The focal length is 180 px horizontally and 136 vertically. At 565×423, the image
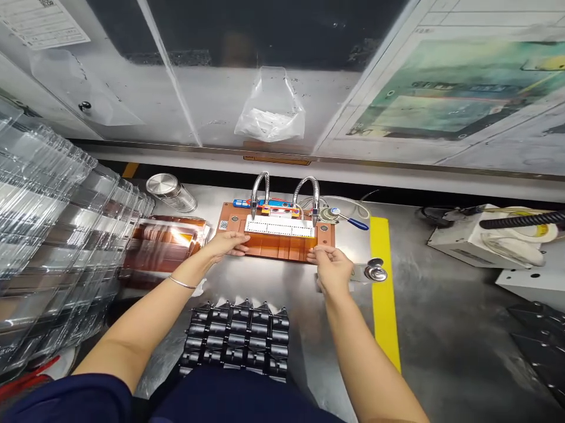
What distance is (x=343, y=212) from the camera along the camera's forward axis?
2.102 ft

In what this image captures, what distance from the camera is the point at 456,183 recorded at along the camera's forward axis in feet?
1.940

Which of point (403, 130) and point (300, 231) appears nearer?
point (403, 130)

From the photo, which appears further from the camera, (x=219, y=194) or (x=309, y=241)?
(x=219, y=194)

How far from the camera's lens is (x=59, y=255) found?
235 mm

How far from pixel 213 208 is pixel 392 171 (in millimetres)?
511

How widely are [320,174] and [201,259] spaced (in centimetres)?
38.4

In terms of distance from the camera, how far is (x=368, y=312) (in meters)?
0.556

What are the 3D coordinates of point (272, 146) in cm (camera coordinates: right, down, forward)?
(-2.0, -16.3, 35.4)

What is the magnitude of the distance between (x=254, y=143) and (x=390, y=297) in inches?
24.13

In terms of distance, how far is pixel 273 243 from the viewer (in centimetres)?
48.1

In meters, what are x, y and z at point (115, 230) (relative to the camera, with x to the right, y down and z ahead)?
(-0.390, 0.062, 0.357)

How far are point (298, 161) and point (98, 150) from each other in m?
0.492

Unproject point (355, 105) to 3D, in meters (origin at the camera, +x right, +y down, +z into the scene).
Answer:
(0.087, -0.178, 0.261)

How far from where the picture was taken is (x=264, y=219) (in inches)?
18.49

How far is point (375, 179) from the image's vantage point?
1.784ft

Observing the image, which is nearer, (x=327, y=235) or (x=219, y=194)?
(x=327, y=235)

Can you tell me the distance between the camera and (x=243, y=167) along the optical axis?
469mm

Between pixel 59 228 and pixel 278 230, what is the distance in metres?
0.430

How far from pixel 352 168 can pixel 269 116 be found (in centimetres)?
29.6

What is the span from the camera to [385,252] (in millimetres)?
628
